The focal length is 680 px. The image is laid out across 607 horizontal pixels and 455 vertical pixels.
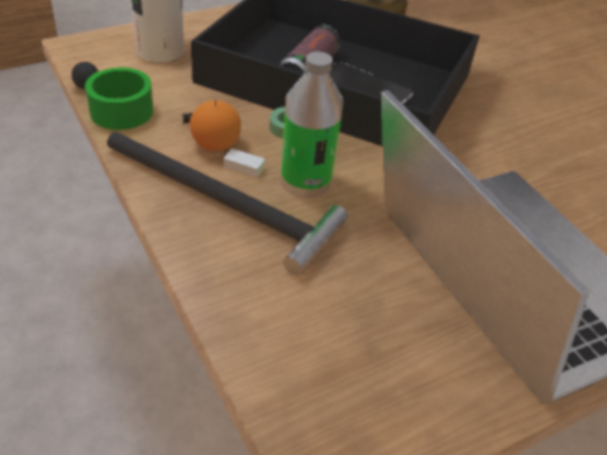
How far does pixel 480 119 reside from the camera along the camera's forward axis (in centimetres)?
105.2

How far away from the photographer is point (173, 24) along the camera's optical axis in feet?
3.467

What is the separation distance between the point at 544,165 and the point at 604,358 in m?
0.337

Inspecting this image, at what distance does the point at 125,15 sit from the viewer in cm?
254.9

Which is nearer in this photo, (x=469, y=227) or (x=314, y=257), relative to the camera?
(x=469, y=227)

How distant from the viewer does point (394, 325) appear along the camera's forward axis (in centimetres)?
75.1

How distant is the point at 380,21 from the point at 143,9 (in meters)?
0.395

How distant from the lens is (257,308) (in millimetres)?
750

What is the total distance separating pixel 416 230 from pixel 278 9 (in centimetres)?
59.4

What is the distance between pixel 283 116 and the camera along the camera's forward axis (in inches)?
39.31

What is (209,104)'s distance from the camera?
35.91 inches

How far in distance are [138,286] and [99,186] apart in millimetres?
386

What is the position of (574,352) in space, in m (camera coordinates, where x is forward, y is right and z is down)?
(0.730, 0.282, 0.130)

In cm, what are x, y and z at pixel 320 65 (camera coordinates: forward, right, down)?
(77.3, 2.0, -18.6)

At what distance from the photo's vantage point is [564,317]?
0.584 meters

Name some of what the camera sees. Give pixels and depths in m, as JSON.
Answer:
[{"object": "block", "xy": [244, 162], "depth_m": 0.906}, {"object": "laptop", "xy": [519, 269], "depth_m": 0.620}, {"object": "hammer", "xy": [242, 203], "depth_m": 0.839}]
